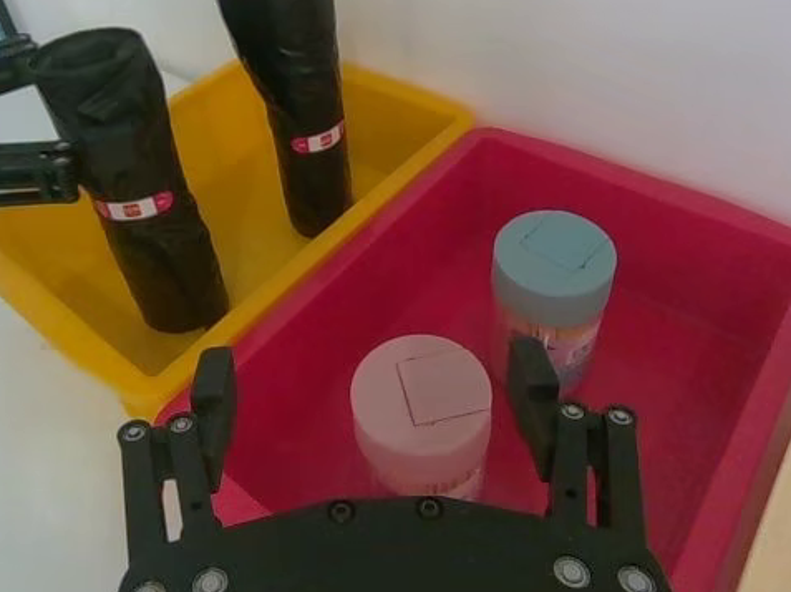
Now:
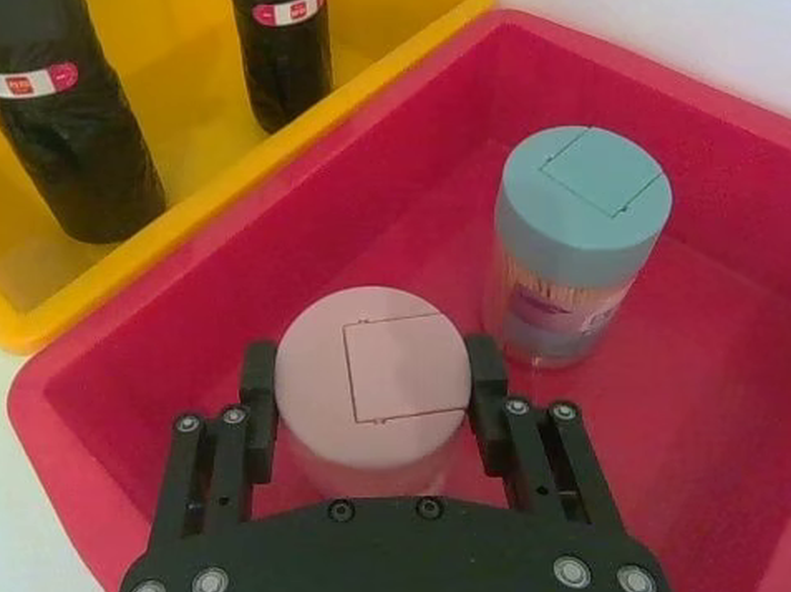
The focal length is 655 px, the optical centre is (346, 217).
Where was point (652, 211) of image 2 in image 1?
[603, 266]
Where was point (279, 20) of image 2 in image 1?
[312, 148]
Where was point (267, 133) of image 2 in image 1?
[307, 236]
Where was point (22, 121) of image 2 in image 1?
[131, 237]
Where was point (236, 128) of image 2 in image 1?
[279, 235]
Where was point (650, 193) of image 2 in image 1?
[601, 253]
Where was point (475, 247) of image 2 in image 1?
[480, 313]
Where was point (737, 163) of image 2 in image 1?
[670, 229]
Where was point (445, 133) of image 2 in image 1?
[447, 225]
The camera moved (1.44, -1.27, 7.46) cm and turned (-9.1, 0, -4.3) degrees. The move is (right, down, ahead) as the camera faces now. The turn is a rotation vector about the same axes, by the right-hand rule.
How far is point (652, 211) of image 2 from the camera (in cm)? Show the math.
In image 1: (603, 266)
Lens distortion: small
Without the rotation = (603, 266) rotated by (9.1, 0, 4.3) degrees = (602, 181)
Disparity in x = 602 - 652 = -50 px
Pixels from centre = 602 - 346 = 256 px
Depth = (focal length × move right - pixels from centre × move ahead) / disparity = (655 × 1.44 - 256 × 7.46) / (-50) = (943.2 - 1909.76) / (-50) = -966.56 / (-50) = 19.3 cm
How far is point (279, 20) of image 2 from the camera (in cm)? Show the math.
In image 1: (312, 148)
Lens distortion: small
Without the rotation = (312, 148) rotated by (9.1, 0, 4.3) degrees = (320, 38)
Disparity in x = 320 - 279 = 41 px
Pixels from centre = 320 - 346 = -26 px
Depth = (focal length × move right - pixels from centre × move ahead) / disparity = (655 × 1.44 - (-26) × 7.46) / 41 = (943.2 - (-193.96)) / 41 = 1137.16 / 41 = 27.7 cm
